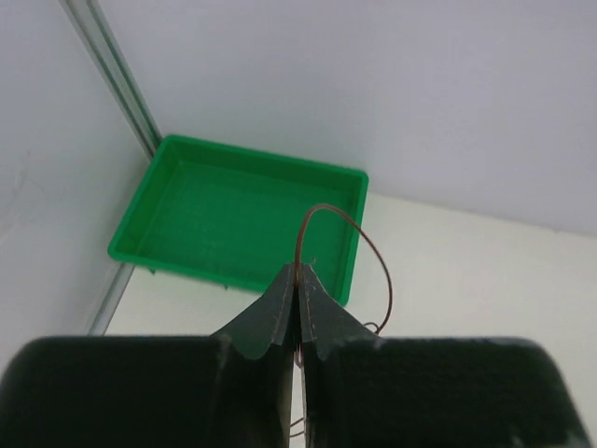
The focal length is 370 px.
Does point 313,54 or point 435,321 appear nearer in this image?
point 313,54

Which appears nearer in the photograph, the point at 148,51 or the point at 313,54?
the point at 313,54

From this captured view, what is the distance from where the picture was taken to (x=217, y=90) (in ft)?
1.78

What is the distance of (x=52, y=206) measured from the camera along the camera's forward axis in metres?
0.50

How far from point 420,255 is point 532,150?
227mm

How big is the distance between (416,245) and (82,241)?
1.788 feet

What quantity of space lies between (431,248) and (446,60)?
316 millimetres

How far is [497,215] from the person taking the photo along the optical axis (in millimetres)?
632

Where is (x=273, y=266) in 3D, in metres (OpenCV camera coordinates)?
(-0.031, 0.055, 0.616)

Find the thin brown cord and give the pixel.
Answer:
(321, 206)

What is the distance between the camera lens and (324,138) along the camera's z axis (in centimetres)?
58.1

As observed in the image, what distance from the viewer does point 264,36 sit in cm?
44.0

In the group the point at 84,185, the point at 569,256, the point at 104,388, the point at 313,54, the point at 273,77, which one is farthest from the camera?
the point at 569,256

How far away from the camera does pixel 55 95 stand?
457 millimetres

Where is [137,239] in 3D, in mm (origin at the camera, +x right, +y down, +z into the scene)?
(-263, 9, 623)

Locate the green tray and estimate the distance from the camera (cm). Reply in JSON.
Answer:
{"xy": [233, 210], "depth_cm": 66.7}

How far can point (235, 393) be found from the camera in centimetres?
3.8

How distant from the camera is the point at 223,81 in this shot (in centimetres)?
52.5

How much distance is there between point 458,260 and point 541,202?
15.9 cm
